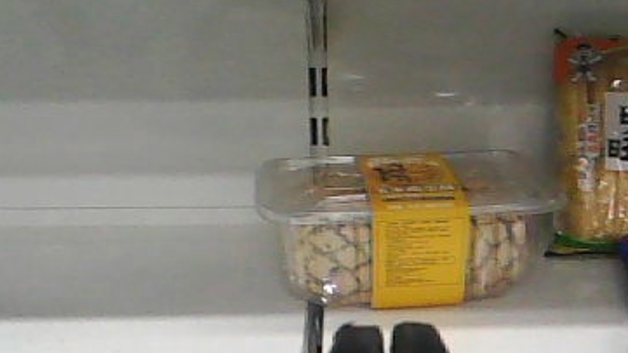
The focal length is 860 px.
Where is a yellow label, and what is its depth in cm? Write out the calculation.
Pixel: (416, 199)
Edge pixels: (373, 233), (469, 225)
Size in pixels = sqrt((469 - 373)^2 + (233 - 225)^2) = 96 px
Actual size: about 7.0 cm
Distance = focal length * actual size / size in pixels = 860 * 7.0 / 96 = 62.7 cm
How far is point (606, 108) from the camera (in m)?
0.75
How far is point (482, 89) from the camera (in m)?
0.81
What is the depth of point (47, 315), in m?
0.67
